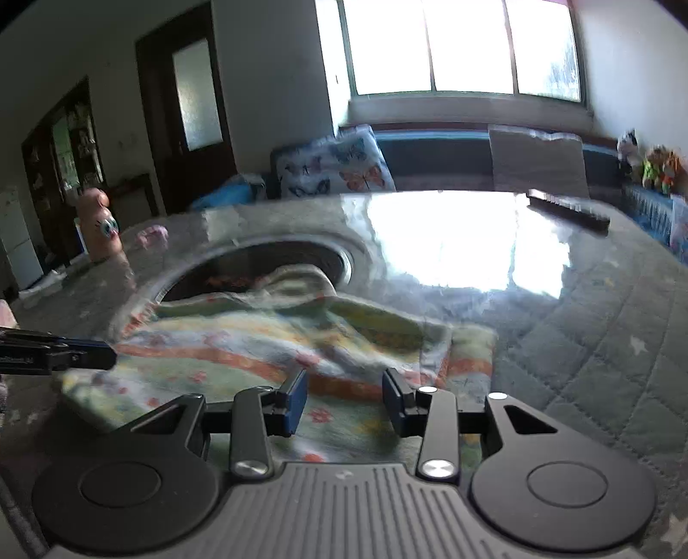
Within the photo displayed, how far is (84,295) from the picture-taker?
40.4cm

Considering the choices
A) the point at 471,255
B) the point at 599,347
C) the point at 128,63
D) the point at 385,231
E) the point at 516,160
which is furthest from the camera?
the point at 128,63

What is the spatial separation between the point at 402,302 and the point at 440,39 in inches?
110.98

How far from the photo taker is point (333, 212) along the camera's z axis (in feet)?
1.801

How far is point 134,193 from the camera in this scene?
242.5cm

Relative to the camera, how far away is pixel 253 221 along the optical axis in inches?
22.43

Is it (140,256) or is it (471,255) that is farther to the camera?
(140,256)

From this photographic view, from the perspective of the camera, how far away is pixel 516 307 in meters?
0.250

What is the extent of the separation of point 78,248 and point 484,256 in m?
4.751

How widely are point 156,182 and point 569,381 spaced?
3043 millimetres

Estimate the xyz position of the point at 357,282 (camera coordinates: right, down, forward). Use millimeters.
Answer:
(14, -15, 319)

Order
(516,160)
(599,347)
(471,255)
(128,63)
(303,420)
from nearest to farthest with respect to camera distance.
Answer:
(303,420) < (599,347) < (471,255) < (516,160) < (128,63)

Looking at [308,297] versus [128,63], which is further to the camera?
[128,63]

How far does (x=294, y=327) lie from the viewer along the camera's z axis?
0.752ft

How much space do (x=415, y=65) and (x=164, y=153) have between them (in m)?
2.321

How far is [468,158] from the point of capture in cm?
163.8

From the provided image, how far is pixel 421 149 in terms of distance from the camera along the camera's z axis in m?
1.701

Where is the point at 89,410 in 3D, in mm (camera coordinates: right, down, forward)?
(-188, 83, 169)

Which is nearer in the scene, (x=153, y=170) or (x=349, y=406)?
(x=349, y=406)

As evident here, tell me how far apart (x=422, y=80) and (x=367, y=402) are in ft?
9.253

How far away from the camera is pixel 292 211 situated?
589mm

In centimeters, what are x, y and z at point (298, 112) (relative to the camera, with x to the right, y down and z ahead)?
(-30.6, -124.7, 187.3)

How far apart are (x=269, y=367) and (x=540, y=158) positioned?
188.0cm
